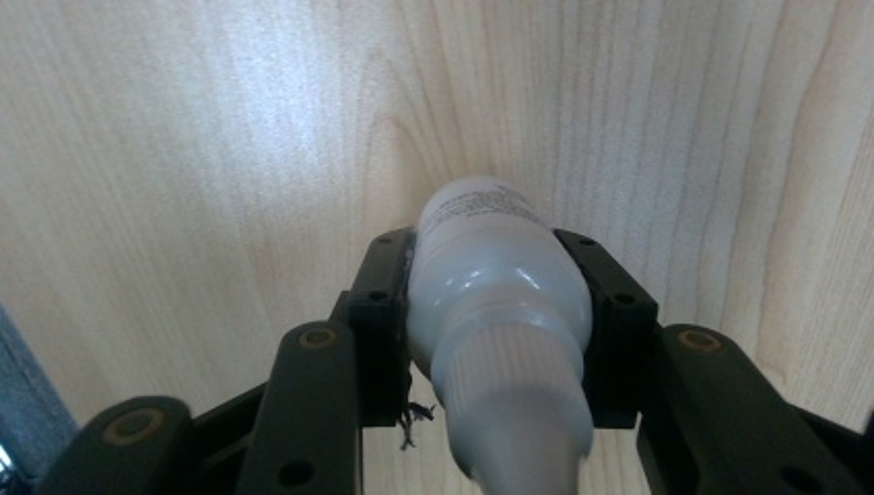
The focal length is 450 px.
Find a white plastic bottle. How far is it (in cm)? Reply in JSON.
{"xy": [499, 322], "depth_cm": 6.6}
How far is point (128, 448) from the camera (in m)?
0.05
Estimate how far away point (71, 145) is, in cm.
11.7
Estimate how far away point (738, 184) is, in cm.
12.9
